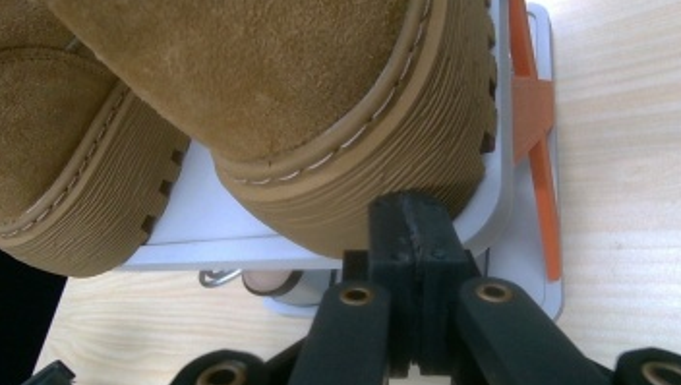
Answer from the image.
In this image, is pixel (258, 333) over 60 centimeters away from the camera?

No

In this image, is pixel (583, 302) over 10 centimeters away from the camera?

Yes

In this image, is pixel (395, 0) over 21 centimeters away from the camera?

No

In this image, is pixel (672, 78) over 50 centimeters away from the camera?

No

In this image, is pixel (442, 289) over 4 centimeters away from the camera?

Yes

